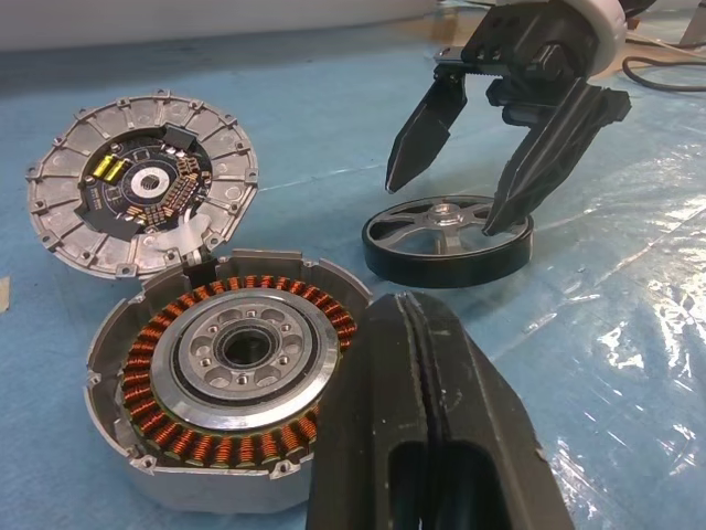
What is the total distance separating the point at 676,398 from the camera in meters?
0.174

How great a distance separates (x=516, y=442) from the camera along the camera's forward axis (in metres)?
0.060

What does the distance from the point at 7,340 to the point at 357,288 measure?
0.147 meters

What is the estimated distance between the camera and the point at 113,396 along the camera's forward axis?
5.15 inches

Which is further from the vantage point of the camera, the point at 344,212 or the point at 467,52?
the point at 344,212

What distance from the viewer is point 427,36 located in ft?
2.246

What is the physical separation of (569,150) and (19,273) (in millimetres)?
261

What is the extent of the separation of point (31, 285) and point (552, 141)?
0.798ft

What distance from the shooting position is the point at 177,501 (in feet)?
0.391

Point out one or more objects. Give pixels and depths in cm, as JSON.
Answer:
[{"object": "motor housing", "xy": [226, 375], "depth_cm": 13.6}, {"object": "lid", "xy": [142, 184], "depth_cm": 18.5}]

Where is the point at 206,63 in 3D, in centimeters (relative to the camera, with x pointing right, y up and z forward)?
(-17.2, 23.6, 49.8)

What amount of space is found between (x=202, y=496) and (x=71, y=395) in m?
0.078

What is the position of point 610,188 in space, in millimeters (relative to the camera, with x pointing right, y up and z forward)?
(183, 57, 312)

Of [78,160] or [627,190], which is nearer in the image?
[78,160]

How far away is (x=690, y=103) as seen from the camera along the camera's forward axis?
1.571 feet

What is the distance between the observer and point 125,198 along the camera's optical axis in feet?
0.598

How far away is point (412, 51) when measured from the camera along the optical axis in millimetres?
602
